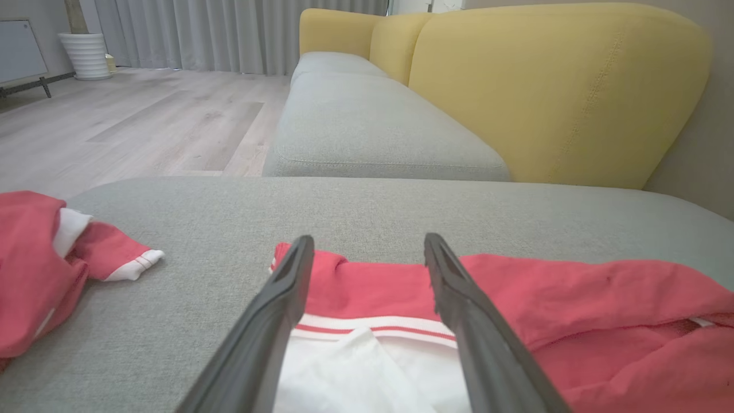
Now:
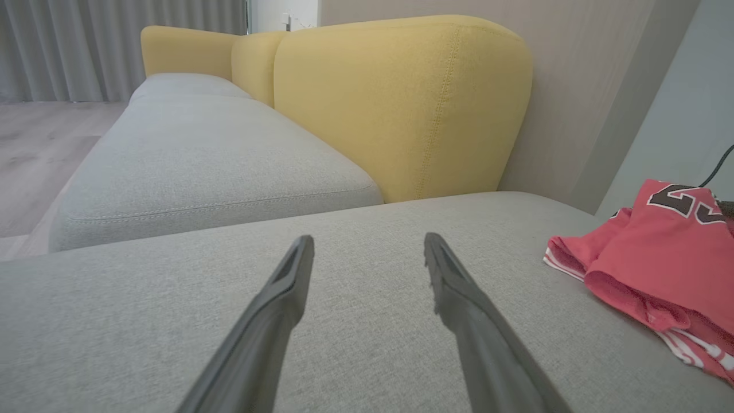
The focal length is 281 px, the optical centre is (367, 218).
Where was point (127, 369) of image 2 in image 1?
[364, 239]
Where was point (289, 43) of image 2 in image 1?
[433, 25]
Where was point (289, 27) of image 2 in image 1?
[431, 8]
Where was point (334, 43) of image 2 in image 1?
[484, 27]
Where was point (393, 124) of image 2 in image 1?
[535, 109]
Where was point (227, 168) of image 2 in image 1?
[384, 136]
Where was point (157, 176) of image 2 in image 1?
[336, 136]
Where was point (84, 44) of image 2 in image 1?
[255, 25]
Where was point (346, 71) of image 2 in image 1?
[492, 56]
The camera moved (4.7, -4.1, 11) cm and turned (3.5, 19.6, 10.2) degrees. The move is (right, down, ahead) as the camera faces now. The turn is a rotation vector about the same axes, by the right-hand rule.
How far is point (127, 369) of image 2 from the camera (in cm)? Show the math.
Same point in image 1: (364, 239)
Lens distortion: too large to triangulate
Depth by eye: about 15.5 cm
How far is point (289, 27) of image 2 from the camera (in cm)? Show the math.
Same point in image 1: (431, 8)
Lens distortion: small
With the camera's turn undone = (431, 8) rotated by (-3.5, -19.6, -10.2) degrees = (298, 34)
Disparity in x = 298 - 289 = 9 px, too small to triangulate
Depth by eye: about 193.1 cm
